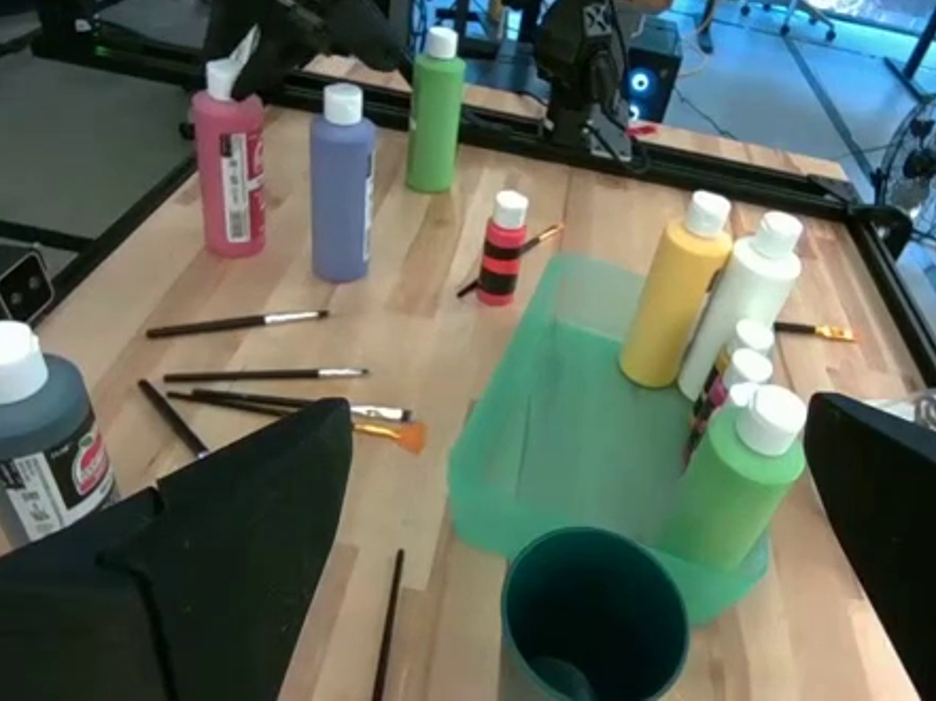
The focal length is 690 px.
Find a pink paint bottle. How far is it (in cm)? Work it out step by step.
Position in the image: (226, 117)
Edge pixels: (222, 59), (242, 256)
Apparent size = sqrt((242 - 222)^2 + (256 - 59)^2) = 198 px
Actual size: about 16.2 cm
Distance = focal length * actual size / apparent size = 690 * 16.2 / 198 = 56.5 cm
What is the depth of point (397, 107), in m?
0.867
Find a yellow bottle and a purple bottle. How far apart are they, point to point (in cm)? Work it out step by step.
Yellow bottle: at (692, 245), depth: about 47.4 cm
Purple bottle: at (344, 130), depth: about 51.2 cm
Offset across the image: about 26.6 cm
Depth offset = 51.2 - 47.4 = 3.8 cm
Distance = sqrt(offset across the image^2 + depth offset^2) = sqrt(26.6^2 + 3.8^2) = 26.9 cm
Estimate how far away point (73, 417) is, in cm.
29.3
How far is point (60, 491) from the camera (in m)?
0.304
